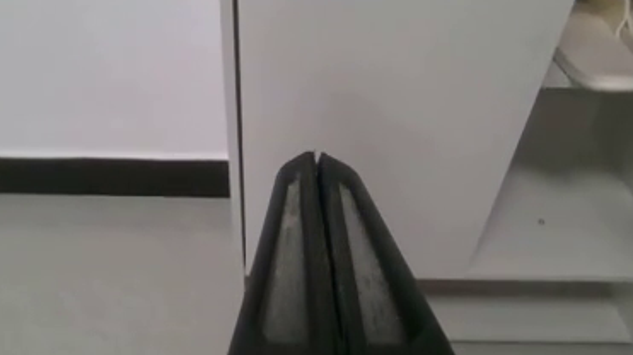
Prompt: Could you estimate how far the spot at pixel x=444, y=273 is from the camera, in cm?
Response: Looks like 62.7 centimeters.

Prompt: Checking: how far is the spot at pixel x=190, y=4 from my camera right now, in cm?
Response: Roughly 68.3 centimeters from the viewpoint.

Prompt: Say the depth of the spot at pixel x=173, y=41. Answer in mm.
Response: About 713 millimeters from the camera.

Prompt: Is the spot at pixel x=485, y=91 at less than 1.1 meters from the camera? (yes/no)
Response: yes

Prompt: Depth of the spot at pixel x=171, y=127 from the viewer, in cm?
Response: About 79.5 centimeters from the camera.

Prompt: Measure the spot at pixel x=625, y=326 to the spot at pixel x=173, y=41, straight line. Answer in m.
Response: Approximately 0.702 meters.

